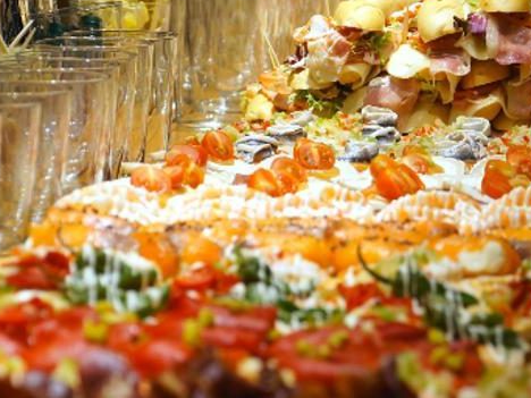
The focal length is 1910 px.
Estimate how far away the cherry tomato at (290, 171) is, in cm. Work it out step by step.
Opposite edges: (271, 162), (306, 179)
Actual size ≈ 6.3 cm
Apparent size = √((306 - 271)² + (179 - 162)²) = 39 px
Depth = focal length × actual size / apparent size = 1910 × 6.3 / 39 = 308.5 cm
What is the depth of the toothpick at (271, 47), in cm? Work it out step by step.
Opposite edges: (263, 30), (275, 68)
Actual size ≈ 8.0 cm
Apparent size = √((275 - 263)² + (68 - 30)²) = 40 px
Depth = focal length × actual size / apparent size = 1910 × 8.0 / 40 = 382.0 cm
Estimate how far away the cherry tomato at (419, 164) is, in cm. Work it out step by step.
Opposite edges: (404, 155), (441, 173)
Actual size ≈ 6.9 cm
Apparent size = √((441 - 404)² + (173 - 155)²) = 41 px
Depth = focal length × actual size / apparent size = 1910 × 6.9 / 41 = 321.4 cm
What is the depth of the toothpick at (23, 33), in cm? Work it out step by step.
Opposite edges: (33, 19), (10, 49)
Actual size ≈ 6.4 cm
Apparent size = √((33 - 10)² + (49 - 19)²) = 38 px
Depth = focal length × actual size / apparent size = 1910 × 6.4 / 38 = 321.7 cm
